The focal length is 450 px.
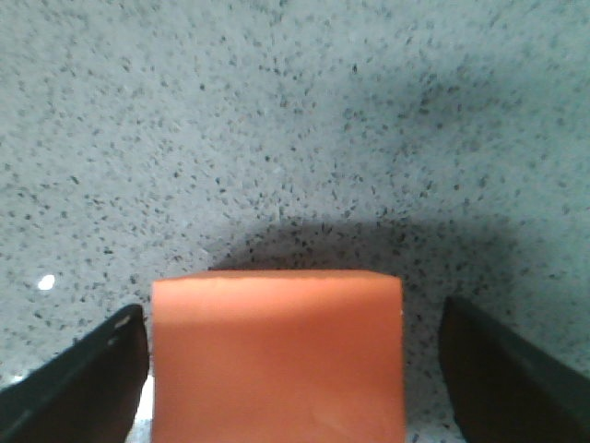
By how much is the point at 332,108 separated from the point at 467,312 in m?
0.100

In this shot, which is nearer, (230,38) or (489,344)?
(489,344)

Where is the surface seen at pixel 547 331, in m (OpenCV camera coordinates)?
(0.093, 0.044, 0.166)

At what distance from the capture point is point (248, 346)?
107 mm

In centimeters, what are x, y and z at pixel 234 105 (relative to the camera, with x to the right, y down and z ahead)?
(-2.2, -4.1, 17.8)

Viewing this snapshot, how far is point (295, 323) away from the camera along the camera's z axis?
0.353 ft

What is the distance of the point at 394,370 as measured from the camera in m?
0.106

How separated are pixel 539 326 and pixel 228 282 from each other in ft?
0.402

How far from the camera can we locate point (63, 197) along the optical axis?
0.174 meters

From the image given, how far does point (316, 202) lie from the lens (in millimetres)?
173

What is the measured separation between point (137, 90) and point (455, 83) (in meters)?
0.124

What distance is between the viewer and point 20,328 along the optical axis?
168 millimetres

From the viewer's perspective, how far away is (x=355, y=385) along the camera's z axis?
4.16 inches

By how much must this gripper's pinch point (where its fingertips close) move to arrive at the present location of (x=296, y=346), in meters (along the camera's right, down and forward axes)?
(-0.002, 0.000, -0.010)

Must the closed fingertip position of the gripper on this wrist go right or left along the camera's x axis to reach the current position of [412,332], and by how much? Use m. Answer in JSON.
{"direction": "right", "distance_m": 0.041}

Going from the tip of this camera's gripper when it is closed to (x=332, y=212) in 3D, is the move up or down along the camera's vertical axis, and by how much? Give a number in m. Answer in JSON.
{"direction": "up", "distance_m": 0.031}

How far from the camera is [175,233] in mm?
172

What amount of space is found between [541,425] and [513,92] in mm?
140

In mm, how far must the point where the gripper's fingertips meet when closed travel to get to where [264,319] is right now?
14

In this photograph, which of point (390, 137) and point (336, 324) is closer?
point (336, 324)

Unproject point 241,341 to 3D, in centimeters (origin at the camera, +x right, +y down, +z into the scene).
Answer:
(-1.2, 3.1, 10.7)

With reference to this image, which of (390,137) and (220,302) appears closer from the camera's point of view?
(220,302)

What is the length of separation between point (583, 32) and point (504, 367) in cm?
15.8

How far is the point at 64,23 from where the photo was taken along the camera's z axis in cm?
18.3

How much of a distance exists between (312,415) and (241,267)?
74 millimetres
